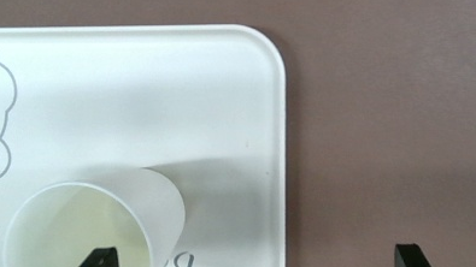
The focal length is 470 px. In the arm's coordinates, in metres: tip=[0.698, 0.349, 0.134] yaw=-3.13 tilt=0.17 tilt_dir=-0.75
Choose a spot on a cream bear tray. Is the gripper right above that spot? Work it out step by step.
Cream bear tray: at (10, 112)
Going straight down, the gripper lands at: (294, 176)
Gap right in the picture ≈ -0.194 m
Gap up in the picture ≈ 0.043 m
Picture right, in the arm's axes = (cos(yaw), sin(yaw)) = (cos(-3.13), sin(-3.13)) = (-1.000, -0.012)
Picture up, in the arm's axes = (-sin(yaw), cos(yaw)) = (0.012, -1.000)
Move = gap right × picture right + gap up × picture up = -0.194 × (-1.000, -0.012) + 0.043 × (0.012, -1.000) = (0.195, -0.041) m
New position = tip + move = (0.698, 0.349) + (0.195, -0.041) = (0.893, 0.308) m
Length of the move = √(0.195² + (-0.041)²) = 0.199 m
Lined up (within 0.02 m)? 0.199 ≥ 0.02, so no
